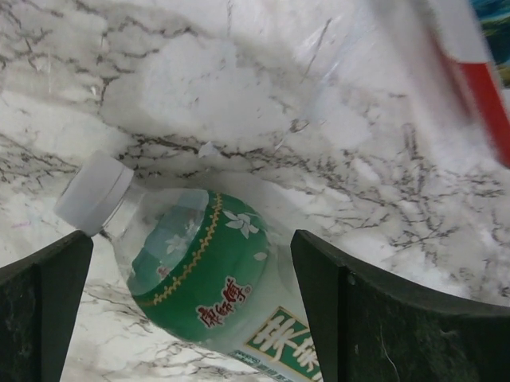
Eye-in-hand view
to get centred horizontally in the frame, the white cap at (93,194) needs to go right.
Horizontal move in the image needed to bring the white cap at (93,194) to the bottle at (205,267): right.
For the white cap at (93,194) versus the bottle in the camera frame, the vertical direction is up.
